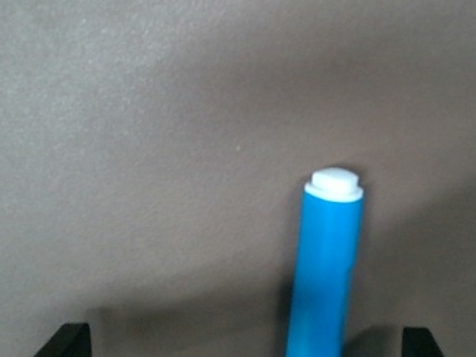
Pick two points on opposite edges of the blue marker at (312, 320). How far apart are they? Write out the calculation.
True size ~ 1.5 cm
Endpoints: (290, 318), (344, 324)
Size in pixels = sqrt((344 - 290)**2 + (324 - 318)**2) = 54 px
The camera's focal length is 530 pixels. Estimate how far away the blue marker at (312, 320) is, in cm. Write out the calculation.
Depth = focal length * true size / size in pixels = 530 * 1.5 / 54 = 14.7 cm
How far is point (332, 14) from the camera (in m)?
0.140
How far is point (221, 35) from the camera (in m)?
0.141
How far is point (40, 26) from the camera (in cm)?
14.1
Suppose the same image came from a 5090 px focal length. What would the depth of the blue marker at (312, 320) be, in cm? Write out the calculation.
Depth = focal length * true size / size in pixels = 5090 * 1.5 / 54 = 141.4 cm
